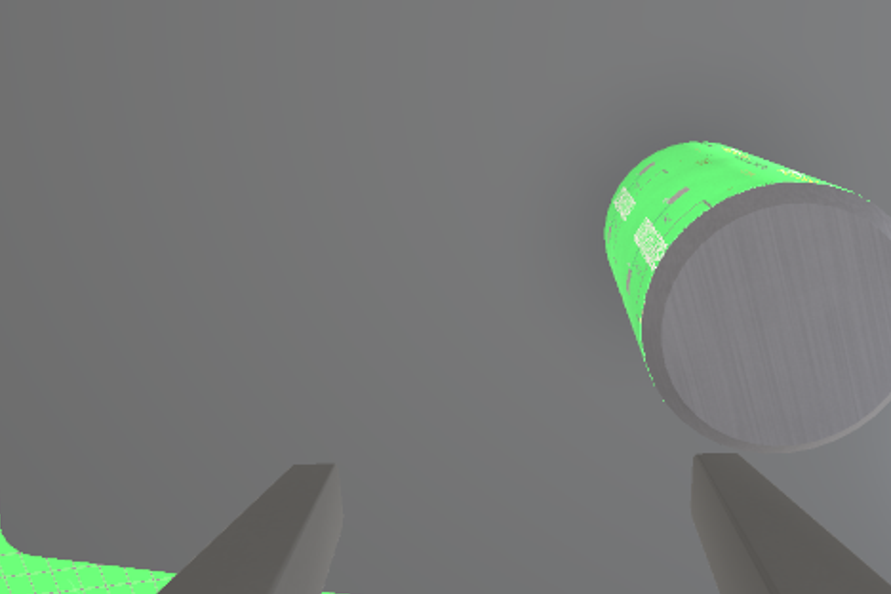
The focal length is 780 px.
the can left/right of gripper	right
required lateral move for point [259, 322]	left
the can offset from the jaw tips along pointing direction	2 inches
